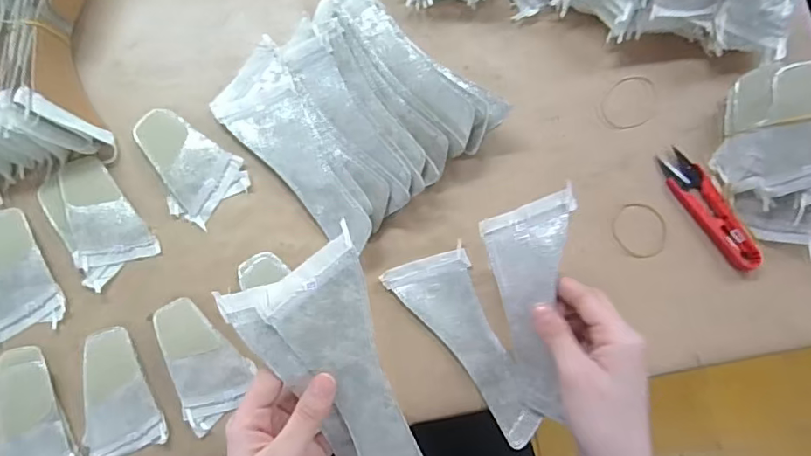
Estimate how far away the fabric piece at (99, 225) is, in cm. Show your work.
Opposite edges: (59, 169), (123, 266)
True size: about 9.3 cm
Apparent size = sqrt((123 - 59)^2 + (266 - 169)^2) = 116 px
Focal length: about 540 px
Depth = focal length * true size / apparent size = 540 * 9.3 / 116 = 43.3 cm
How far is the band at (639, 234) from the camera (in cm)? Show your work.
Opposite edges: (639, 202), (639, 259)
True size: about 4.8 cm
Apparent size = 259 - 202 = 57 px
Depth = focal length * true size / apparent size = 540 * 4.8 / 57 = 45.5 cm
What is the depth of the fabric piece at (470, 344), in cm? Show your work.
Opposite edges: (396, 266), (534, 437)
True size: about 17.3 cm
Apparent size = sqrt((534 - 396)^2 + (437 - 266)^2) = 220 px
Depth = focal length * true size / apparent size = 540 * 17.3 / 220 = 42.5 cm
